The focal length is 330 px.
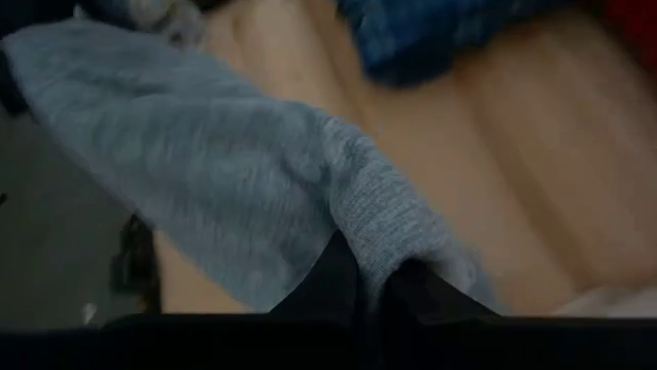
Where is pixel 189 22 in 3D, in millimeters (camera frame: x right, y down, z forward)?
(-225, -264, 540)

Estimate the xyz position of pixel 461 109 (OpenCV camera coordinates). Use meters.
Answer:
(0.164, -0.092, 0.410)

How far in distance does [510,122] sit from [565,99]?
0.065 metres

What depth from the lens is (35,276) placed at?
1.544m

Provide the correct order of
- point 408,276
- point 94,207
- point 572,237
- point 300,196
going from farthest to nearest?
point 94,207, point 572,237, point 300,196, point 408,276

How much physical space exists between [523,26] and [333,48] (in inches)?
9.98

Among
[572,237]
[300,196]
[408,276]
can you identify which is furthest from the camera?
[572,237]

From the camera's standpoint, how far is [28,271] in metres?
1.568

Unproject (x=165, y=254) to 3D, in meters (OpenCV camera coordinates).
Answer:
(-0.224, 0.095, 0.456)

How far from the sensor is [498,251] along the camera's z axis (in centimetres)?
34.5

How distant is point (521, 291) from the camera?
0.327m

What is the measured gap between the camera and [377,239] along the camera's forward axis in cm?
8.4

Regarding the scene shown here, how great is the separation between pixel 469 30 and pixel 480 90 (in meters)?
0.071

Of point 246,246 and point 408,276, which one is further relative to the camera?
point 246,246

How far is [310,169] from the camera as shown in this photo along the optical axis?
0.110 m

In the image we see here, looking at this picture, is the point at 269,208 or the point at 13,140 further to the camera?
the point at 13,140

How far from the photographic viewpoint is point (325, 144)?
109 mm

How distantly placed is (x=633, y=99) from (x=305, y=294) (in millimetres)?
459

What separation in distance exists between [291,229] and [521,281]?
309mm

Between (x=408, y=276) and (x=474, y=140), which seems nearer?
(x=408, y=276)

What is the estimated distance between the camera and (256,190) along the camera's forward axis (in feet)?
0.387

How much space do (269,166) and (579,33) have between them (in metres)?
0.465

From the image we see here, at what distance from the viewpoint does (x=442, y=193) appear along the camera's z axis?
1.254ft
